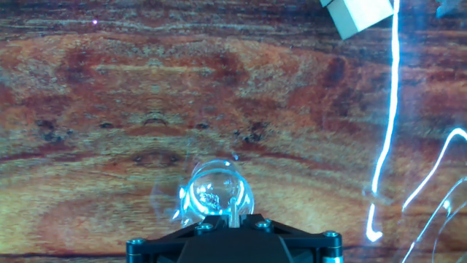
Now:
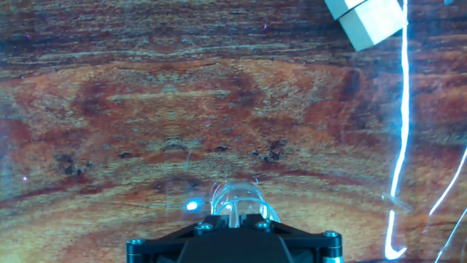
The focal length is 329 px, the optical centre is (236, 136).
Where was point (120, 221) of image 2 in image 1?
[98, 191]
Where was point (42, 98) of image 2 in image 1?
[27, 63]
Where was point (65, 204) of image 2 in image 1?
[43, 170]
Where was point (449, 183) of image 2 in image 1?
[427, 175]
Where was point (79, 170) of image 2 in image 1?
[59, 137]
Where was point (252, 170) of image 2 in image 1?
[232, 149]
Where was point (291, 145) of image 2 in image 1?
[273, 128]
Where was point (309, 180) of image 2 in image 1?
[289, 162]
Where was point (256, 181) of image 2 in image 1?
[236, 160]
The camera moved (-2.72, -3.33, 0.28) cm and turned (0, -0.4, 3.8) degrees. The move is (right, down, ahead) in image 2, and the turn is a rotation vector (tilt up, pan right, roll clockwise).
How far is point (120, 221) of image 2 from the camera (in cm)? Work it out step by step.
In image 1: (98, 191)
Lens distortion: small
With the camera's turn undone = (98, 191) rotated by (0, 0.4, -3.8) degrees = (105, 200)
Shift in y = 200 − 221 = -21 px
Pixels from centre = 200 − 136 = 64 px
Depth = (focal length × move down − pixels from centre × move ahead) ÷ shift = (329 × (-3.33) − 64 × 0.28) ÷ (-21) = (-1095.57 − 17.92) ÷ (-21) = -1113.49 ÷ (-21) = 53.0 cm
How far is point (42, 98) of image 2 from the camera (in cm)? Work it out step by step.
In image 1: (27, 63)
Lens distortion: small
With the camera's turn undone = (27, 63) rotated by (0, 0.4, -3.8) degrees = (26, 77)
Shift in y = 77 − 98 = -21 px
Pixels from centre = 77 − 136 = -59 px
Depth = (focal length × move down − pixels from centre × move ahead) ÷ shift = (329 × (-3.33) − (-59) × 0.28) ÷ (-21) = (-1095.57 − (-16.52)) ÷ (-21) = -1079.05 ÷ (-21) = 51.4 cm
